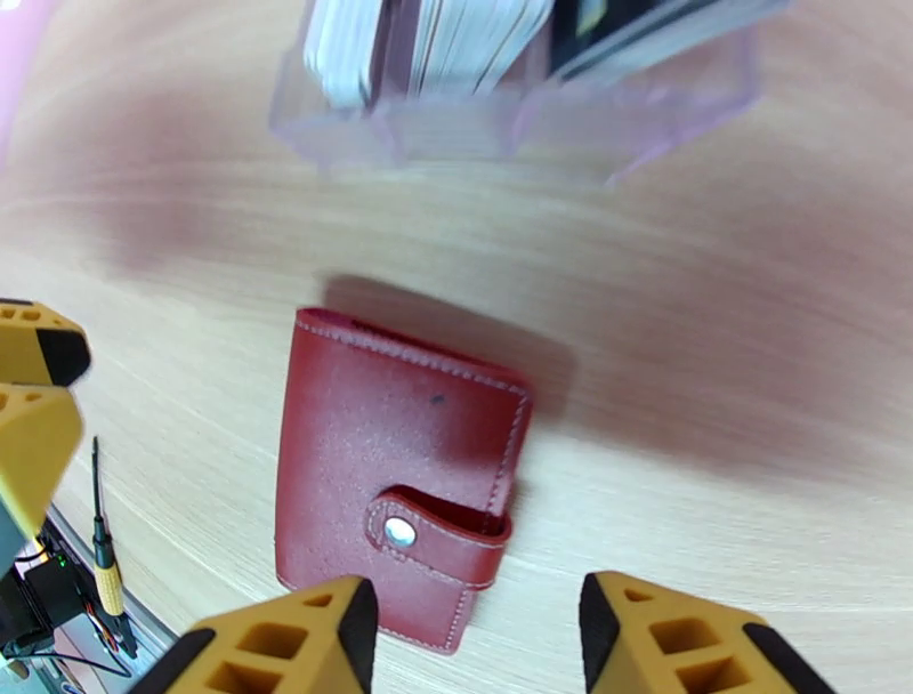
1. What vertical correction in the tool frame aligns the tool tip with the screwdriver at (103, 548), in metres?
Down by 0.141 metres.
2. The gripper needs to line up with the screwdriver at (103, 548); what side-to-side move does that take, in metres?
Left by 0.262 metres.
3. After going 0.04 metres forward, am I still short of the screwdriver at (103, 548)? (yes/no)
Yes.
